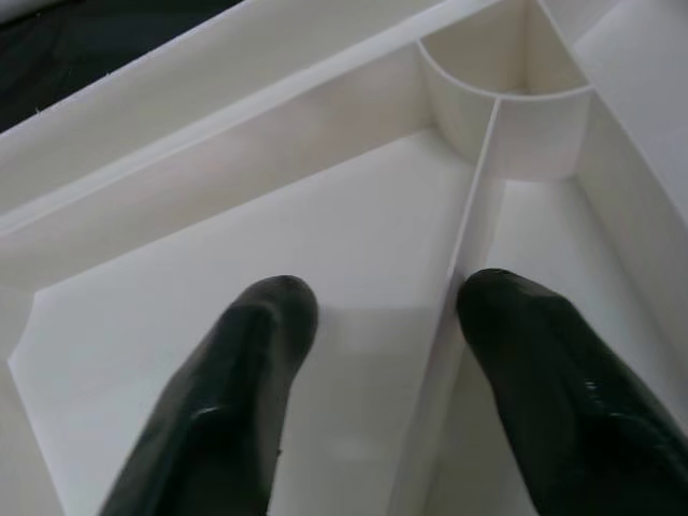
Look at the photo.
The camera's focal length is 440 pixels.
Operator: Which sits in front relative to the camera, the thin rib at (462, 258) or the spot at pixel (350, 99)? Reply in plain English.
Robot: Should be the thin rib at (462, 258).
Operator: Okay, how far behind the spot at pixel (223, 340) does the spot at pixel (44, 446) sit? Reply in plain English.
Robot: 9.4 cm.
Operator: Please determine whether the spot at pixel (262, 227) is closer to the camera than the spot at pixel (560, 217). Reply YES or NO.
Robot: NO.
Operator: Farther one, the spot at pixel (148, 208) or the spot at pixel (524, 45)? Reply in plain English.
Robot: I'd go with the spot at pixel (148, 208).
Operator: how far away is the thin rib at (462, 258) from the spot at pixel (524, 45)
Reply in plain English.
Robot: 6.4 cm or so.
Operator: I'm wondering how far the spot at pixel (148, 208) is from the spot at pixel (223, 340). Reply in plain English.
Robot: Close to 10.7 cm.
